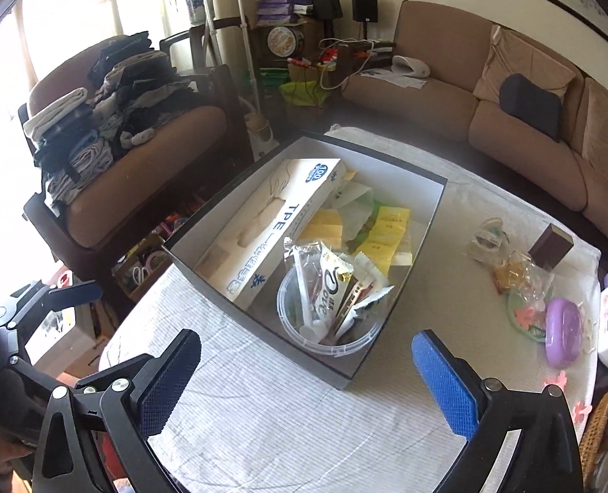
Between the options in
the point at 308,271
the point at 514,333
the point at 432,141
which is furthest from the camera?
the point at 432,141

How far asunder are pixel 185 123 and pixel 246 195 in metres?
0.61

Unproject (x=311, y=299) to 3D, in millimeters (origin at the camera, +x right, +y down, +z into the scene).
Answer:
(8, 55, 260)

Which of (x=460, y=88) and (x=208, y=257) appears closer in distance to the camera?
(x=208, y=257)

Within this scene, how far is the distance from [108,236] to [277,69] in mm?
1410

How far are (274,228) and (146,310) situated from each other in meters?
0.27

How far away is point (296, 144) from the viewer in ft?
1.49

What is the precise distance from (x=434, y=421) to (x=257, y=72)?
4.946 feet

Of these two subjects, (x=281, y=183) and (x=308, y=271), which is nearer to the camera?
(x=308, y=271)

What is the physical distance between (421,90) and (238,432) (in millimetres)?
1287

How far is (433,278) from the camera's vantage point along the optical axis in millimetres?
374

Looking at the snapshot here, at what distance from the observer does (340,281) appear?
25.4 cm

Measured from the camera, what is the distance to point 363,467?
219 mm

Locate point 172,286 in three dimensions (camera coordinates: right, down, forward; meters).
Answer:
(-0.227, 0.068, 0.397)

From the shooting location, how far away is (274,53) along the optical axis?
139.6cm

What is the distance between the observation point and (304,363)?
0.26 m

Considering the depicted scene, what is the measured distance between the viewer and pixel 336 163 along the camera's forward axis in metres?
0.36

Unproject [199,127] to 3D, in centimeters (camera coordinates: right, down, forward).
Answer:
(-37.9, -43.4, 79.8)

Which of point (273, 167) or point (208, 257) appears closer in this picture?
point (208, 257)

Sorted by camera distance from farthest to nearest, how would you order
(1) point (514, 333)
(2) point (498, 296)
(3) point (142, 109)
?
(3) point (142, 109) → (2) point (498, 296) → (1) point (514, 333)

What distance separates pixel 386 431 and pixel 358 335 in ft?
0.49

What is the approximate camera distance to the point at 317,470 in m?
0.22

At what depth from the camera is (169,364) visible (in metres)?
0.08
